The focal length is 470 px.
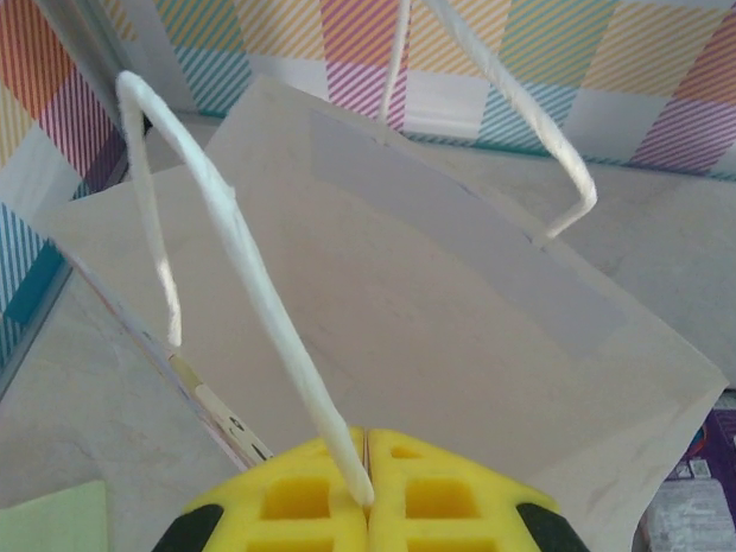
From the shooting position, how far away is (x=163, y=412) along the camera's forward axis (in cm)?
39.7

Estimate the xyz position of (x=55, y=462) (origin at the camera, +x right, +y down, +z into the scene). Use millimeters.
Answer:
(-258, 154, 378)

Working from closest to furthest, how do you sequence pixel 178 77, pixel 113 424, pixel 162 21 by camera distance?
pixel 113 424 < pixel 162 21 < pixel 178 77

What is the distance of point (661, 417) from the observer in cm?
16.0

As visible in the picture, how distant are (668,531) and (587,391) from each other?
0.23 meters

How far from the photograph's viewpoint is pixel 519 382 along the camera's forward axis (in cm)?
21.7

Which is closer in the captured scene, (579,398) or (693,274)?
(579,398)

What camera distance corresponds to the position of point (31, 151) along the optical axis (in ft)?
1.52

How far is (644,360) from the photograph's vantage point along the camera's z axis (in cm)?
16.3

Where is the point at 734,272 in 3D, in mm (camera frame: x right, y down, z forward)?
(359, -3, 455)

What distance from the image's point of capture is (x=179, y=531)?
0.06 metres

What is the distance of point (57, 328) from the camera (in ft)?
1.43

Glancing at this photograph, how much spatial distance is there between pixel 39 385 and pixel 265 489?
1.459 feet

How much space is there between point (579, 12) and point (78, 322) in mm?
538

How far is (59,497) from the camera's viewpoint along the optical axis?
360 millimetres

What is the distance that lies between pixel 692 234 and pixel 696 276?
0.05 m

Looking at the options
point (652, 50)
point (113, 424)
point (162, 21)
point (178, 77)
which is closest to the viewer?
point (113, 424)

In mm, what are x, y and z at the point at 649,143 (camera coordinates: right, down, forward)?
(310, -146, 510)

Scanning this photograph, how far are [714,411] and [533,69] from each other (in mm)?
343

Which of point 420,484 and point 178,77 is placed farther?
point 178,77

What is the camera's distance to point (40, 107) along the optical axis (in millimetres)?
469

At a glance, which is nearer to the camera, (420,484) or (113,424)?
(420,484)
